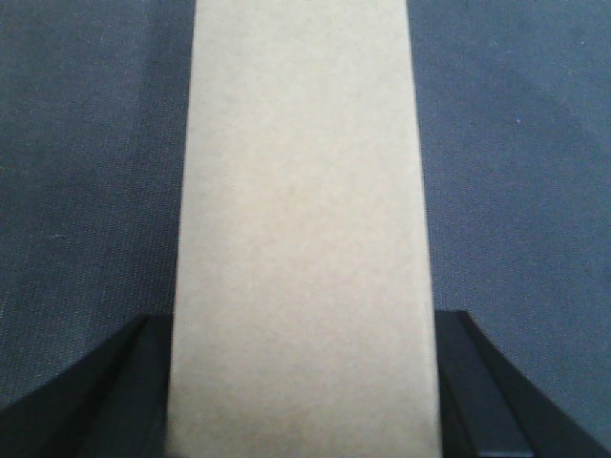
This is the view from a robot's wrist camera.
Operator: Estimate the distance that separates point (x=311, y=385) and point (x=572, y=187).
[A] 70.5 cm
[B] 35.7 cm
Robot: [B] 35.7 cm
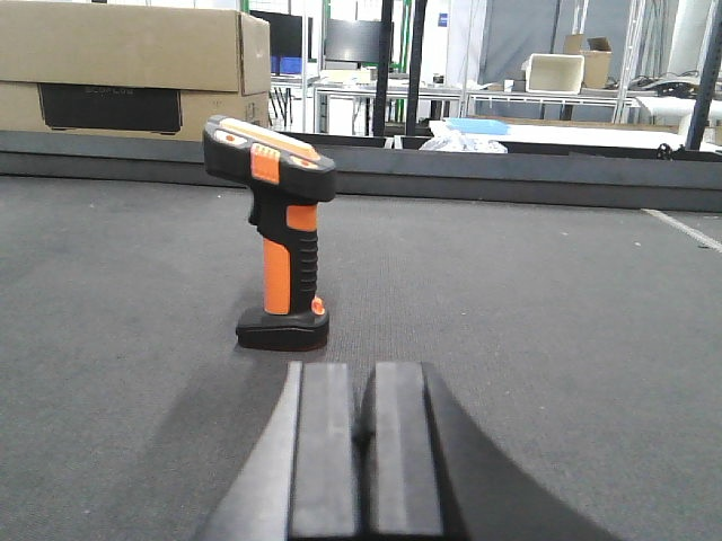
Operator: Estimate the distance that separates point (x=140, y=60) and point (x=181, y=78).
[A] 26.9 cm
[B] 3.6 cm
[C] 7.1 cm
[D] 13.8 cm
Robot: [C] 7.1 cm
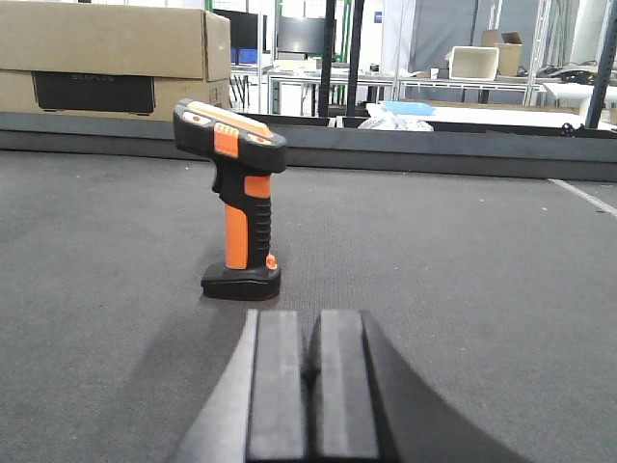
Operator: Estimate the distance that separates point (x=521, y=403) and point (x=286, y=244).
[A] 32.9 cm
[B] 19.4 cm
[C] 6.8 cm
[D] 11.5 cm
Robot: [A] 32.9 cm
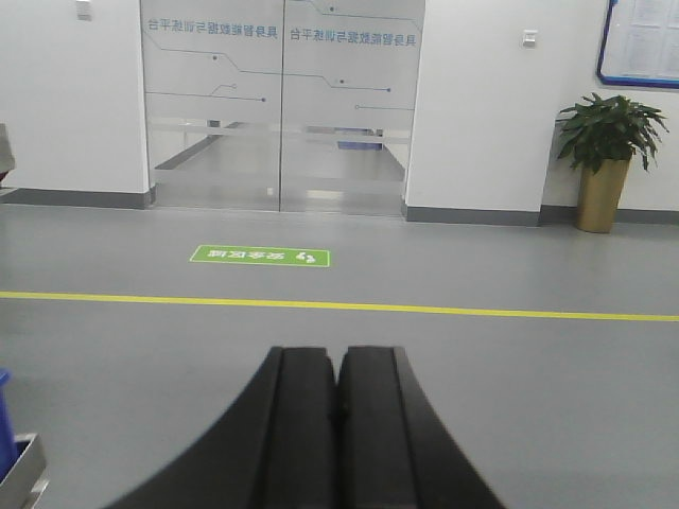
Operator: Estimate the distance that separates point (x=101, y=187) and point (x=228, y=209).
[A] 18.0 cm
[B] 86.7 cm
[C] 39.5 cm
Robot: [B] 86.7 cm
